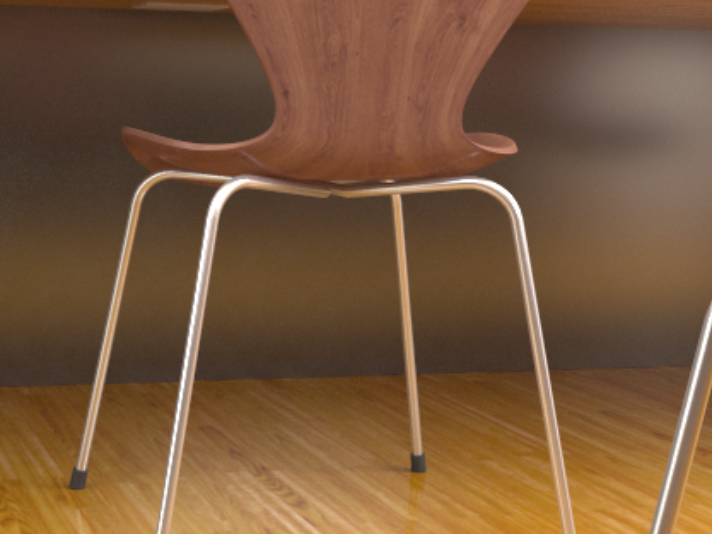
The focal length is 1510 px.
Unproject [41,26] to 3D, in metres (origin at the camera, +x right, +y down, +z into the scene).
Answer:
(-0.45, -0.35, 2.15)

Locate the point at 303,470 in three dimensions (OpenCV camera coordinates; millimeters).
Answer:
(-63, 237, 1795)

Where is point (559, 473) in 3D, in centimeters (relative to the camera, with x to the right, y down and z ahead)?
(19, 19, 147)

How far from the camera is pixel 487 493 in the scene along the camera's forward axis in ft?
5.68

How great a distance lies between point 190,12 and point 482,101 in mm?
496

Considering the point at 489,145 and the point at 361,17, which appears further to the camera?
the point at 489,145

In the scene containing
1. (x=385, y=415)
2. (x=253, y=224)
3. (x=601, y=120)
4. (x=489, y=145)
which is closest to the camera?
(x=489, y=145)

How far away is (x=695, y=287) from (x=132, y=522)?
1.33 metres

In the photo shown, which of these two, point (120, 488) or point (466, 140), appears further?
point (120, 488)

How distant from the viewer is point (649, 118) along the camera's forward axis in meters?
2.53

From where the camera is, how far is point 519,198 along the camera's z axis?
2.46 m

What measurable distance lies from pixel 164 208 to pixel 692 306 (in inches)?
36.2

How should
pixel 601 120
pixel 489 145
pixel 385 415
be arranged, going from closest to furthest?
pixel 489 145
pixel 385 415
pixel 601 120

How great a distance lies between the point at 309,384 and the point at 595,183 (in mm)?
587

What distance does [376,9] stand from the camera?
53.4 inches

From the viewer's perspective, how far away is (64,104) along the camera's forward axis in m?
2.17

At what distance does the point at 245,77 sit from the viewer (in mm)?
2267

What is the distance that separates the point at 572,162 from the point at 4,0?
0.97m

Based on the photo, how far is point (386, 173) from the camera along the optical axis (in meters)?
1.43

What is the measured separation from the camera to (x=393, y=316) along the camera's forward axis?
7.88 ft

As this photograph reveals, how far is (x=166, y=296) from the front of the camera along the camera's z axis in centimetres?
226

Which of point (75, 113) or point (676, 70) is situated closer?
point (75, 113)

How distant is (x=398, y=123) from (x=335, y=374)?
103cm
